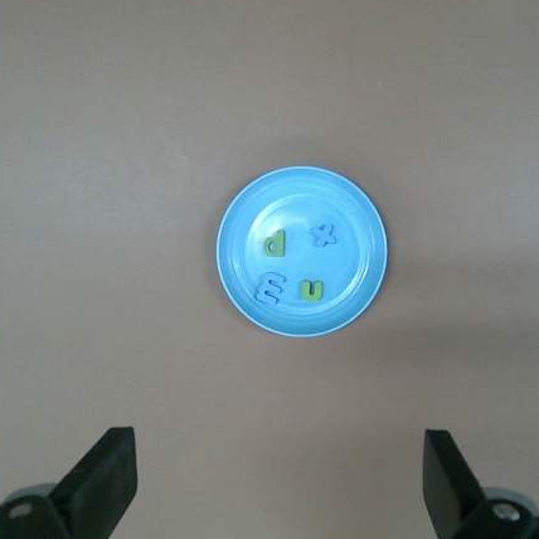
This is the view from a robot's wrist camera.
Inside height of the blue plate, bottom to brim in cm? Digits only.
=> 1.9
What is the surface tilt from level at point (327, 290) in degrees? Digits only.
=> 4
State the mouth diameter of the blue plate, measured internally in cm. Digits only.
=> 18.9
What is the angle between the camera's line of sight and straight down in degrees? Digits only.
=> 6
